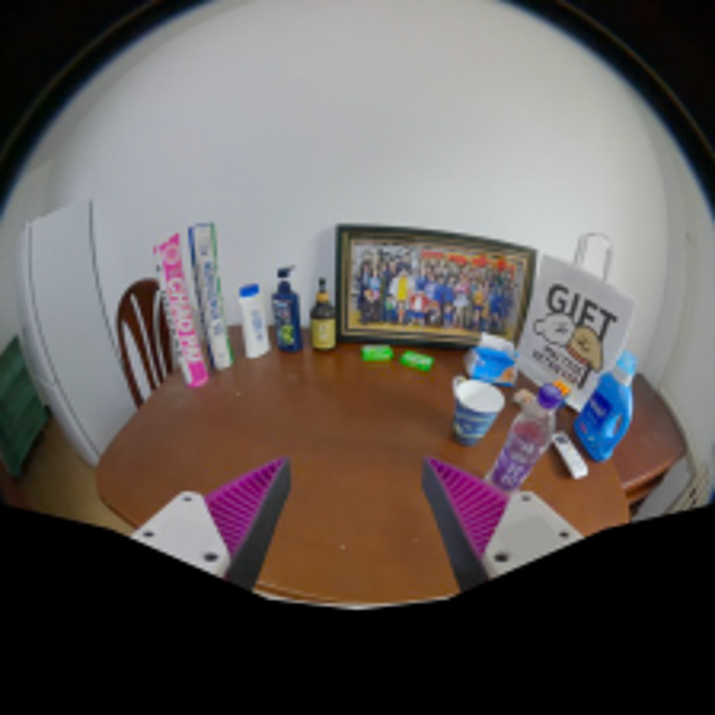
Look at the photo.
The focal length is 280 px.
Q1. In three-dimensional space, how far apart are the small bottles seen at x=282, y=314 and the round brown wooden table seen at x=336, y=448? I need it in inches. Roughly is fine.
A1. 16

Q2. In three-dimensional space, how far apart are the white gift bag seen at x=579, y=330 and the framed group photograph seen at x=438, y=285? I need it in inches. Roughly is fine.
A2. 17

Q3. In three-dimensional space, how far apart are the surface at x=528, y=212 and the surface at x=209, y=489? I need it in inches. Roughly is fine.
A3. 43

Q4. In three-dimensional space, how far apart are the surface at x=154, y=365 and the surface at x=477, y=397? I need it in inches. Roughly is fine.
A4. 49

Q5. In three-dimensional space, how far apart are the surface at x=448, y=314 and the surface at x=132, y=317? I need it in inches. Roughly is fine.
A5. 48

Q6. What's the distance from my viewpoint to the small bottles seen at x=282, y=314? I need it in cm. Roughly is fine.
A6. 72

